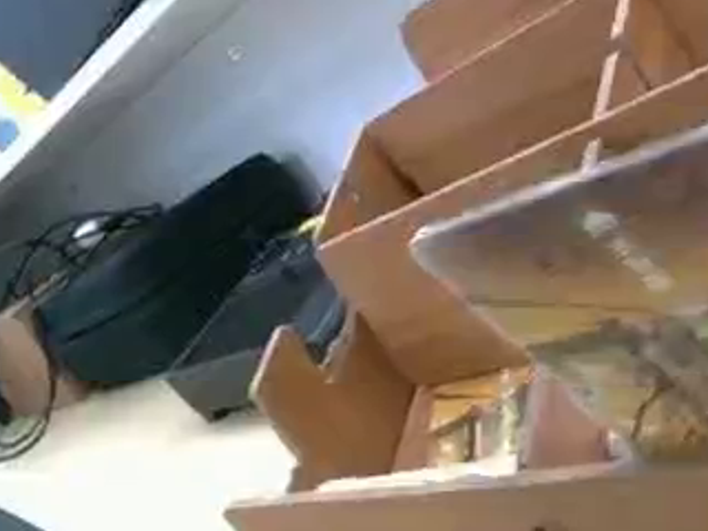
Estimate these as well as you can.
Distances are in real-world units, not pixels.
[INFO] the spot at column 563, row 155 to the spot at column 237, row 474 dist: 0.330 meters
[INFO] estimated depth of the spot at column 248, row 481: 0.474 meters
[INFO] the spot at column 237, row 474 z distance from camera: 0.491 meters
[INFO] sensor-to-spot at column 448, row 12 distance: 0.286 meters
